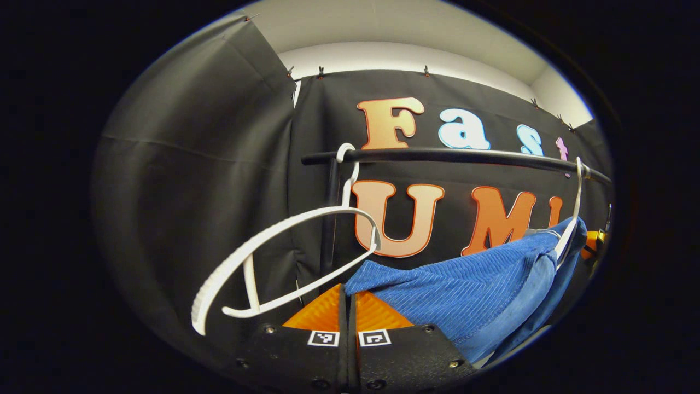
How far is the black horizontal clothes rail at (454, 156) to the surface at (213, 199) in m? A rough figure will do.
0.48 m or so.
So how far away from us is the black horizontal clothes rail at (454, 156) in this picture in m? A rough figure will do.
About 0.15 m.
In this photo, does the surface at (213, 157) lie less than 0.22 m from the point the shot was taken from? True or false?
false
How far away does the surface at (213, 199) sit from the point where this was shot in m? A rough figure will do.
0.34 m, roughly.
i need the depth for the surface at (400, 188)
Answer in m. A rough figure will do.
Roughly 0.57 m.
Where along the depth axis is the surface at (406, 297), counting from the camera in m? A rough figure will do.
Close to 0.11 m.
